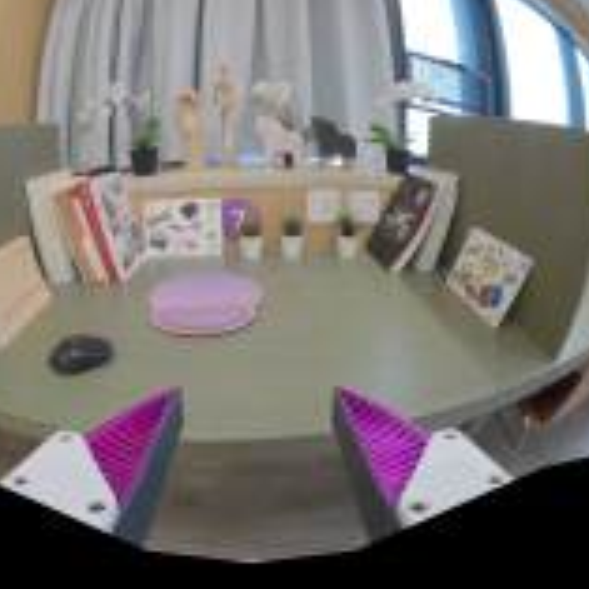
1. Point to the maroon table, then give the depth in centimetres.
I can't find the maroon table in this picture.
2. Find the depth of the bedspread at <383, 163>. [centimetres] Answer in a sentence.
I can't tell, because I don't see any bedspread.
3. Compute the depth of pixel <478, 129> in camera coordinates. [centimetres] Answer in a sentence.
From the lens, pixel <478, 129> is about 60.0cm away.
